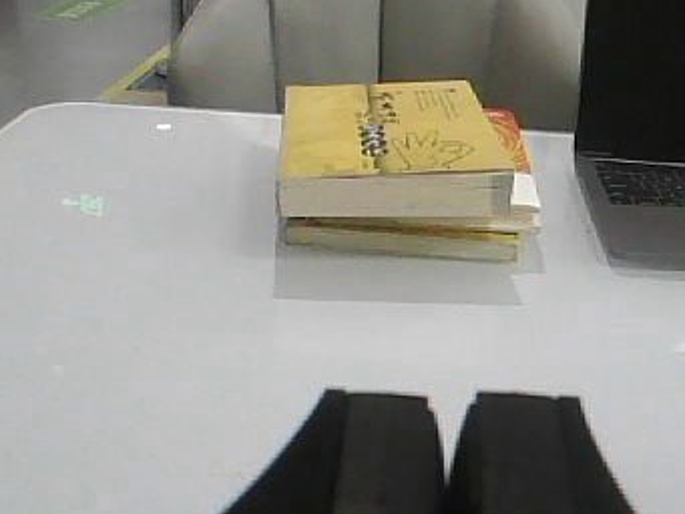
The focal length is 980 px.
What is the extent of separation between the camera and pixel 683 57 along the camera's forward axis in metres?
0.798

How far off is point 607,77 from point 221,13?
1.605ft

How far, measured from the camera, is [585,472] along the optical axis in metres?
0.099

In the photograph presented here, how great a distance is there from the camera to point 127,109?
0.930 m

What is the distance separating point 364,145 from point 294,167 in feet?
0.186

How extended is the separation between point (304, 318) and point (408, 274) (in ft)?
0.291

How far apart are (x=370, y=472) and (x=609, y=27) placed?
0.761 metres

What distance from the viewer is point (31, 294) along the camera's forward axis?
0.592m

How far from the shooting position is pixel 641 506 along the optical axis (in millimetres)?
413

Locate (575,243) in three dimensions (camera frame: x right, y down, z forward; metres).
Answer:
(0.162, -0.009, 0.673)

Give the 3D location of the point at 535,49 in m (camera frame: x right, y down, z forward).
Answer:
(0.217, -0.235, 1.095)

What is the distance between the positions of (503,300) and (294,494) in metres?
0.505

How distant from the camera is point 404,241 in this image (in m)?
0.641

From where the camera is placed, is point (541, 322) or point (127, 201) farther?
point (127, 201)

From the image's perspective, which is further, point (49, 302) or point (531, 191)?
point (531, 191)

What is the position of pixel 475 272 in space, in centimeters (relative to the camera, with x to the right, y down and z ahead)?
(8.5, 1.0, 62.8)

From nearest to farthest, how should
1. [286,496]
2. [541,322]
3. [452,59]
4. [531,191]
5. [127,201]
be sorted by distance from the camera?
1. [286,496]
2. [541,322]
3. [531,191]
4. [127,201]
5. [452,59]

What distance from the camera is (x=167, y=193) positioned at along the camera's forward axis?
0.743 meters

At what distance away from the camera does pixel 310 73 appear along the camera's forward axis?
1.190 meters

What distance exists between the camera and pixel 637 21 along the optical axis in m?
0.793

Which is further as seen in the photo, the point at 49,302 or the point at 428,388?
the point at 49,302

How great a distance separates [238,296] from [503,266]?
6.77 inches

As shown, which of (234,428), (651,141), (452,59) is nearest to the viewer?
(234,428)
